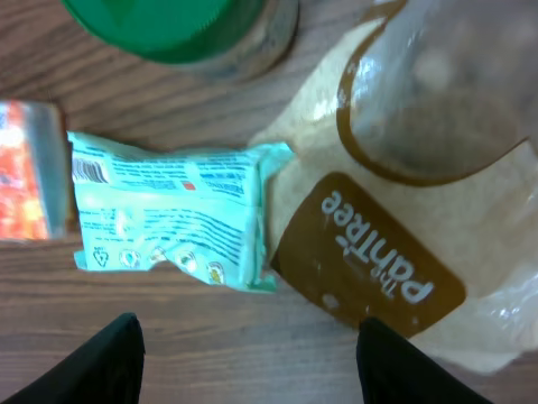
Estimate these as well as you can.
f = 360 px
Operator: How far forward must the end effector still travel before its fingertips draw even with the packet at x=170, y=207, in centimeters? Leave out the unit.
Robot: 8.8
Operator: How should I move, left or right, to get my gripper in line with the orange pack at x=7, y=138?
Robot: left
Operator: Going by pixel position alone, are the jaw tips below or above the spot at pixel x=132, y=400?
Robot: above
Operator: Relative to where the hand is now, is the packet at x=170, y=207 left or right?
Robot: left
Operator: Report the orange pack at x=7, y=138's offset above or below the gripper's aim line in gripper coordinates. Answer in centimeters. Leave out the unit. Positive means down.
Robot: -2.2
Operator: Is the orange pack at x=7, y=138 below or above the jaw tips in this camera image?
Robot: above
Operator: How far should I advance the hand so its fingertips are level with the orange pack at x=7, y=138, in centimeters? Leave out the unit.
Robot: 11.3
